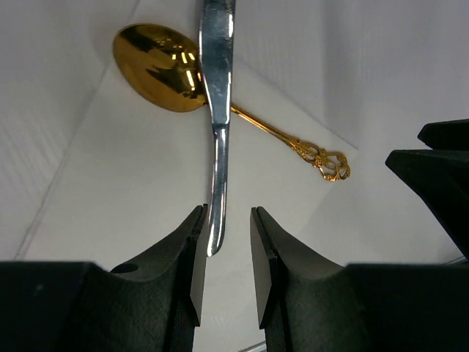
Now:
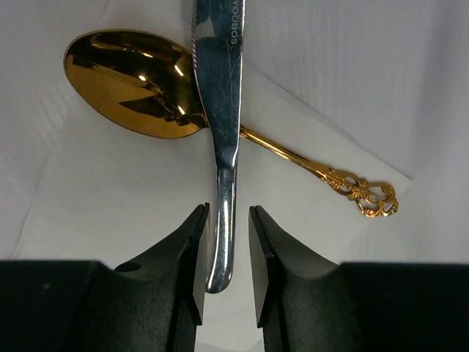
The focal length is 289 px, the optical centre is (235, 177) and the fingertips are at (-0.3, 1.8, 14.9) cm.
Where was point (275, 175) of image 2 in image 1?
[257, 147]
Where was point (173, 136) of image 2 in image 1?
[180, 109]
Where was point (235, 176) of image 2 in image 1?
[227, 144]
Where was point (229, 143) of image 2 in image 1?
[223, 115]
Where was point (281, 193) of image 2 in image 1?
[262, 162]
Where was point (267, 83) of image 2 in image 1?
[249, 71]
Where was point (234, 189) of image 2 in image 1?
[226, 158]
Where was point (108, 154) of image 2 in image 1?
[126, 126]
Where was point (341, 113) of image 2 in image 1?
[302, 95]
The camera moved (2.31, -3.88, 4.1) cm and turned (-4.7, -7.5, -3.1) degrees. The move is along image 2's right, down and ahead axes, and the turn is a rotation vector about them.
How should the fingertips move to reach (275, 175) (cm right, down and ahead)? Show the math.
In image 1: (257, 147)
Lens distortion: small
With the camera's turn undone = (257, 147) rotated by (4.7, 7.5, 3.1) degrees = (298, 124)
Disparity in y = 124 - 175 = -51 px
Pixels from centre = 124 - 177 = -53 px
Depth = (focal length * move down - pixels from centre * move ahead) / disparity = (289 * (-3.88) - (-53) * 4.1) / (-51) = (-1121.32 - (-217.3)) / (-51) = -904.02 / (-51) = 17.7 cm
Right of the camera = (x - centre x) * depth / focal length = (275 - 235) * 17.7 / 289 = 2.4 cm
Down from the camera = (y - centre y) * depth / focal length = (175 - 177) * 17.7 / 289 = -0.1 cm
From the fingertips = (right, down, depth) - fingertips = (2.4, -0.1, 17.7) - (-0.3, 1.8, 14.9) = (2.7, -1.9, 2.8) cm
Between the fingers? no
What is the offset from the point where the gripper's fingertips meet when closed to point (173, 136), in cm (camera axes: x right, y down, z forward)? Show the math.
In image 1: (180, 109)
Lens distortion: small
With the camera's turn undone = (180, 109) rotated by (4.7, 7.5, 3.1) degrees = (222, 83)
Disparity in y = 83 - 136 = -53 px
Pixels from centre = 83 - 177 = -94 px
Depth = (focal length * move down - pixels from centre * move ahead) / disparity = (289 * (-3.88) - (-94) * 4.1) / (-53) = (-1121.32 - (-385.4)) / (-53) = -735.92 / (-53) = 13.9 cm
Right of the camera = (x - centre x) * depth / focal length = (173 - 235) * 13.9 / 289 = -3.0 cm
Down from the camera = (y - centre y) * depth / focal length = (136 - 177) * 13.9 / 289 = -2.0 cm
From the fingertips = (right, down, depth) - fingertips = (-3.0, -2.0, 13.9) - (-0.3, 1.8, 14.9) = (-2.7, -3.8, -1.0) cm
Between the fingers? no
